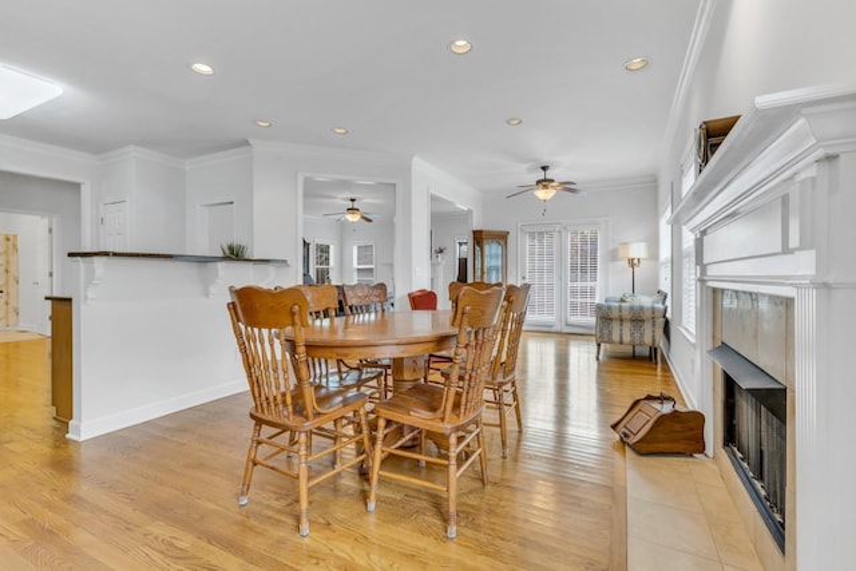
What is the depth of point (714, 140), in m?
1.99
